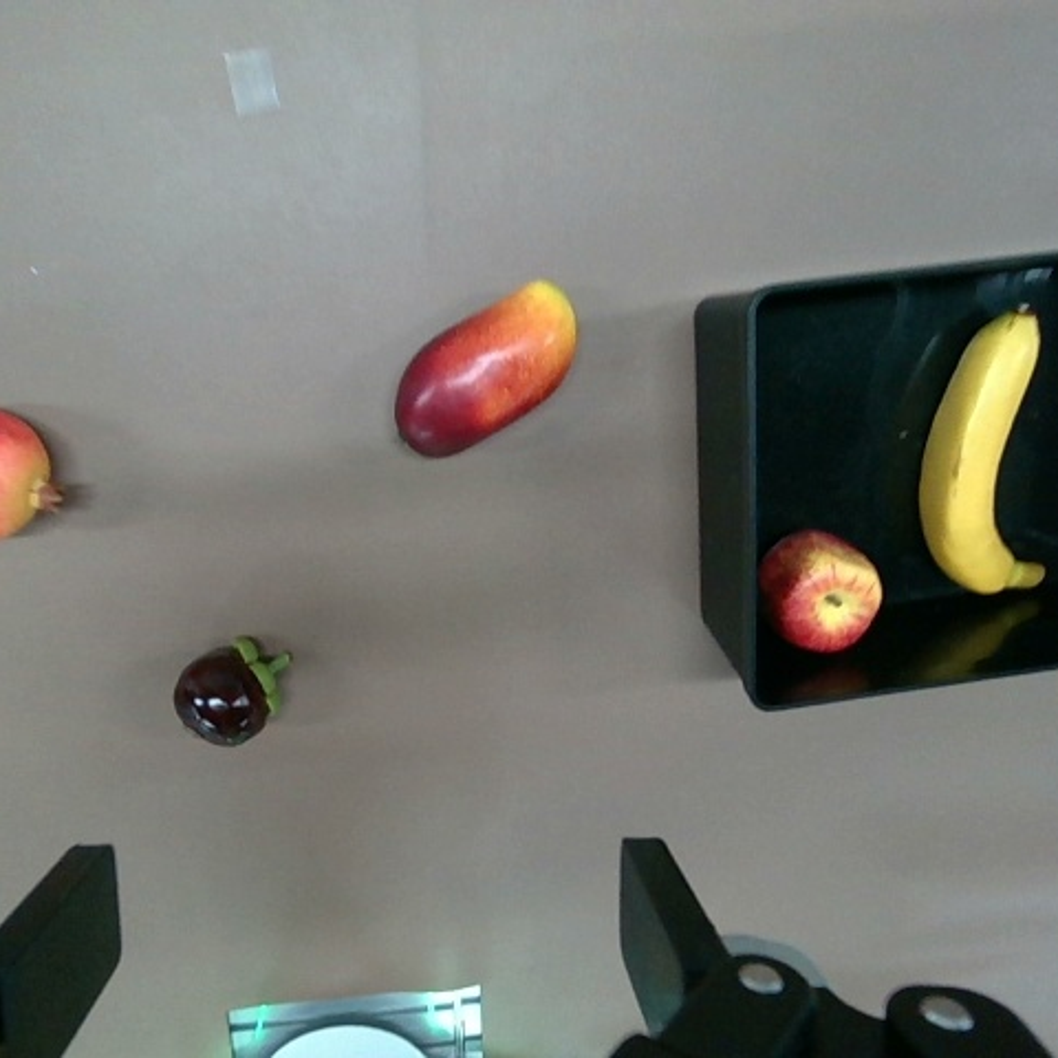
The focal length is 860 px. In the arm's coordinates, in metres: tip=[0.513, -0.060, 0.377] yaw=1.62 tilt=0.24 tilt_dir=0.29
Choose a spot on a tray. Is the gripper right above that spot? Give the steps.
Tray: pixel (728, 510)
Going straight down, the gripper lands at: (373, 445)
Error right in the image ≈ 0.206 m
Error up in the image ≈ -0.032 m
Image right, in the arm's axes = (cos(yaw), sin(yaw)) = (cos(1.62), sin(1.62)) = (-0.049, 0.999)
Image up, in the arm's axes = (-sin(yaw), cos(yaw)) = (-0.999, -0.049)
Move = error right × image right + error up × image up = 0.206 × (-0.049, 0.999) + (-0.032) × (-0.999, -0.049) = (0.022, 0.207) m
Target = tip + move = (0.513, -0.060) + (0.022, 0.207) = (0.535, 0.147) m
Distance to move = √(0.022² + 0.207²) = 0.208 m
Lined up (within 0.02 m)? 0.208 ≥ 0.02, so no
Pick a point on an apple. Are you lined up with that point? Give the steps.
Apple: pixel (821, 589)
Going straight down, the gripper lands at: (373, 445)
Error right in the image ≈ 0.266 m
Error up in the image ≈ -0.083 m
Image right, in the arm's axes = (cos(yaw), sin(yaw)) = (cos(1.62), sin(1.62)) = (-0.049, 0.999)
Image up, in the arm's axes = (-sin(yaw), cos(yaw)) = (-0.999, -0.049)
Move = error right × image right + error up × image up = 0.266 × (-0.049, 0.999) + (-0.083) × (-0.999, -0.049) = (0.070, 0.270) m
Target = tip + move = (0.513, -0.060) + (0.070, 0.270) = (0.583, 0.210) m
Distance to move = √(0.070² + 0.270²) = 0.279 m
Lined up (within 0.02 m)? 0.279 ≥ 0.02, so no
